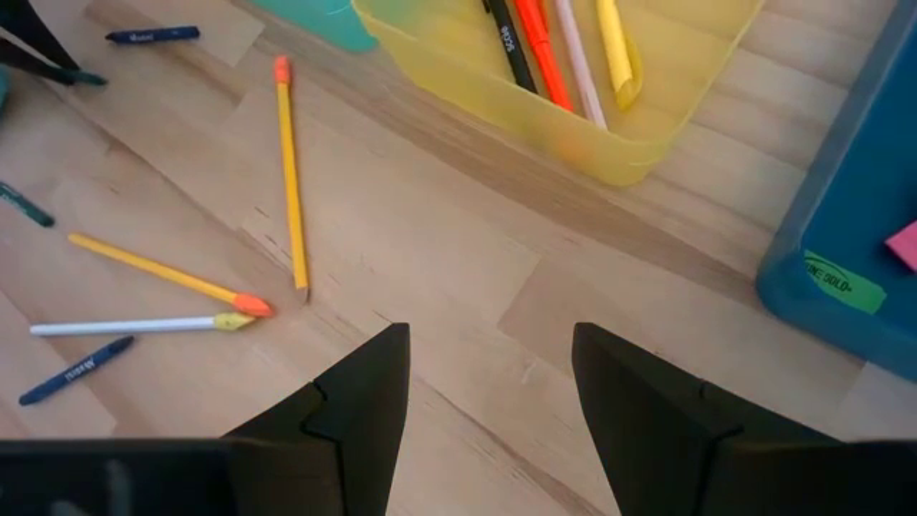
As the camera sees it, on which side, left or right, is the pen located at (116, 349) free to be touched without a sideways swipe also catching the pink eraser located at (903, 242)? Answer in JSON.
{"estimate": "left"}

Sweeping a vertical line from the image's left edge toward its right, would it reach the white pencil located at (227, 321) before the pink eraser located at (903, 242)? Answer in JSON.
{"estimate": "yes"}

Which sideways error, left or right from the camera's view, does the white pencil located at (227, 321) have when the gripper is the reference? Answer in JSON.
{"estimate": "left"}

